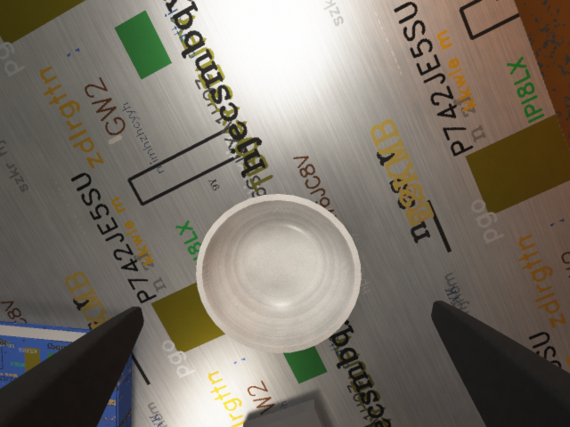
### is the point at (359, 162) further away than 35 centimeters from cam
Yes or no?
No.

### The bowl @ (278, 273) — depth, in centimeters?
16.8 centimeters.

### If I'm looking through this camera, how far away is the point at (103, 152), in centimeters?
16.6 centimeters.

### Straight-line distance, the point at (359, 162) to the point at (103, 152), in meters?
0.149 meters.

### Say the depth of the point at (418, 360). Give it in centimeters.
17.7 centimeters.

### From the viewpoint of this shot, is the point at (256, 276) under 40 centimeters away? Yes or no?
Yes.

